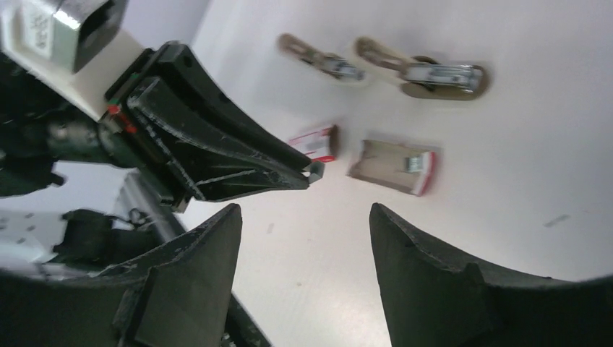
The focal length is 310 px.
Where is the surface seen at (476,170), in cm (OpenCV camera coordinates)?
(12.1, -0.3, 22.5)

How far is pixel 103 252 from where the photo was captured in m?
0.475

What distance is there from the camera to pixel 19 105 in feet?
0.624

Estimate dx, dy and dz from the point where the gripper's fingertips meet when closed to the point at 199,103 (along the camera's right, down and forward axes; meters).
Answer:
(-0.069, -0.063, 0.050)

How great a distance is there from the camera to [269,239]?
14.05 inches

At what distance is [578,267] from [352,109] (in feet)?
0.722

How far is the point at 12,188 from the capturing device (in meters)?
0.237

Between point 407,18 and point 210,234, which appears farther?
point 407,18

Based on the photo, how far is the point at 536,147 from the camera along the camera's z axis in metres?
0.203

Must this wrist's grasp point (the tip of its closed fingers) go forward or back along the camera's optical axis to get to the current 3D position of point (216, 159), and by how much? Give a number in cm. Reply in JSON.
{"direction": "forward", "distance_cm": 6.6}

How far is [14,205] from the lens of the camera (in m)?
0.665

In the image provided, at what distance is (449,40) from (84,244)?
53.7 centimetres

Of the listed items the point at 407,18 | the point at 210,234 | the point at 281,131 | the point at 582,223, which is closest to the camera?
the point at 210,234

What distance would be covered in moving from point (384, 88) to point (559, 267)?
0.198 meters

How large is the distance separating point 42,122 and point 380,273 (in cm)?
24.6

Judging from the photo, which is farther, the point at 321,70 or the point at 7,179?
the point at 321,70

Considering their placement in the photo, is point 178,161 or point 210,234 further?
point 178,161

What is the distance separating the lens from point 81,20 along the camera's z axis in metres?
0.127

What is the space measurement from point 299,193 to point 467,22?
224 millimetres

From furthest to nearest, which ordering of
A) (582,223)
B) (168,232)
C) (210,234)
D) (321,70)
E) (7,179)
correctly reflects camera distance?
(168,232) → (321,70) → (7,179) → (582,223) → (210,234)

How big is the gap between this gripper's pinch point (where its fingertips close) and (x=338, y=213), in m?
0.154

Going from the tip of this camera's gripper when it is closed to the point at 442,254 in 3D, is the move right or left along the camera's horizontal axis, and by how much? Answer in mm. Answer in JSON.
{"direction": "right", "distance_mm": 39}

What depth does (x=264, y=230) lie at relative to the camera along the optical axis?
1.208 feet

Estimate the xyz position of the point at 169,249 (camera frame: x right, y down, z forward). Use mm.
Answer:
(-41, 22, 90)

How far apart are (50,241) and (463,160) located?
520 mm

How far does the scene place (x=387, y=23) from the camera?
32.3 cm

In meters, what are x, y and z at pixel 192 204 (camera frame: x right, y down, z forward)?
(-0.191, 0.051, 0.507)
